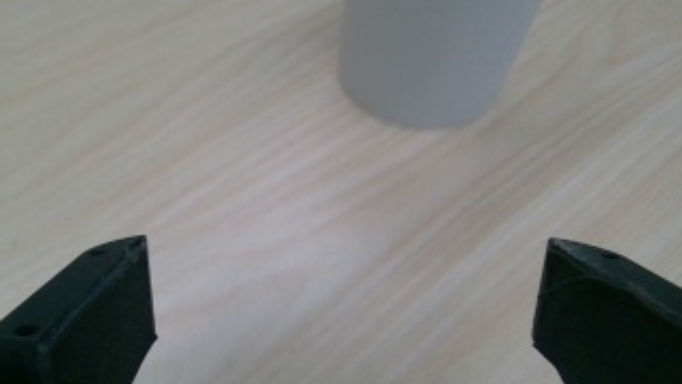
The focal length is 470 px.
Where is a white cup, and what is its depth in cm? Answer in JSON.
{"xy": [434, 29], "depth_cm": 17.9}
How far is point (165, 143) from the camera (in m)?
0.21
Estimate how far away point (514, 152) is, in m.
0.21
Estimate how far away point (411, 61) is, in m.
0.19
